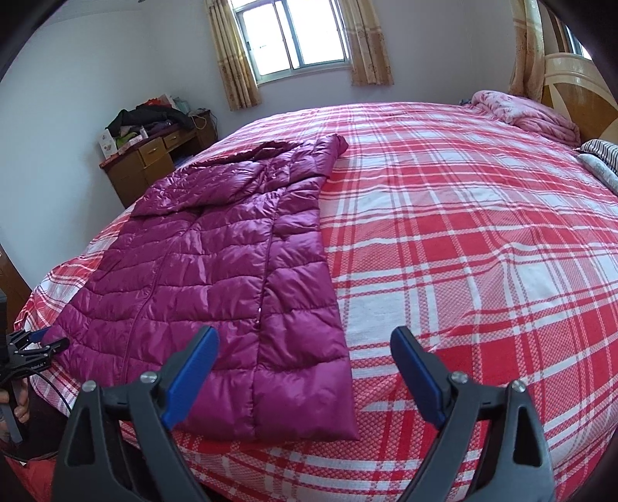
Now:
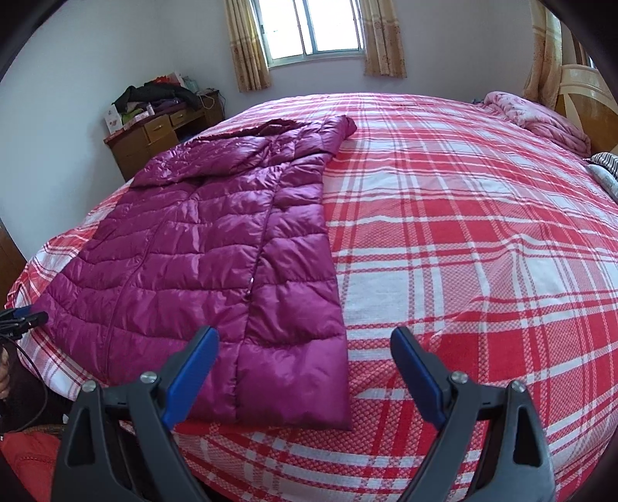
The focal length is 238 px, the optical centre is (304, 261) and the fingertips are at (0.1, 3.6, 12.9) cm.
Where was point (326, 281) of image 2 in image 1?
[328, 307]
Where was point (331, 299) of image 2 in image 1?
[334, 324]
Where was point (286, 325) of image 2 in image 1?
[294, 351]
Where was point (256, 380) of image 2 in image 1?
[271, 402]
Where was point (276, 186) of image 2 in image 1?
[275, 214]
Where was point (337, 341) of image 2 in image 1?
[341, 363]
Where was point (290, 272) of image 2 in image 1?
[294, 301]
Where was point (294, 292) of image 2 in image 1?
[299, 320]
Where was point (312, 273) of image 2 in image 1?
[314, 301]
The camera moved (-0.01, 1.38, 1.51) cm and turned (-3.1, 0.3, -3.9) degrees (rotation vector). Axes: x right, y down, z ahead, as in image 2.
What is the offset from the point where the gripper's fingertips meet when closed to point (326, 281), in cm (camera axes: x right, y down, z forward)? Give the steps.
In image 1: (328, 307)
Lens distortion: too large to triangulate
Depth by eye ≈ 17.8 cm
Right of the camera = (x - centre x) · depth / focal length = (326 - 304) · 17.8 / 238 = 1.6 cm
Down from the camera = (y - centre y) · depth / focal length = (281 - 261) · 17.8 / 238 = 1.5 cm
Offset = (right, down, depth) - fingertips = (1.6, 1.5, 17.8) - (0.1, 3.6, 12.9) = (1.5, -2.1, 4.9) cm
Is that point where the fingertips would close? no
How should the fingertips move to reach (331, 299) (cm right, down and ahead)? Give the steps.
In image 1: (334, 324)
Lens distortion: too large to triangulate
Depth by eye ≈ 16.6 cm
Right of the camera = (x - centre x) · depth / focal length = (331 - 304) · 16.6 / 238 = 1.9 cm
Down from the camera = (y - centre y) · depth / focal length = (299 - 261) · 16.6 / 238 = 2.7 cm
Offset = (right, down, depth) - fingertips = (1.9, 2.7, 16.6) - (0.1, 3.6, 12.9) = (1.8, -0.9, 3.7) cm
Is that point where the fingertips would close? no
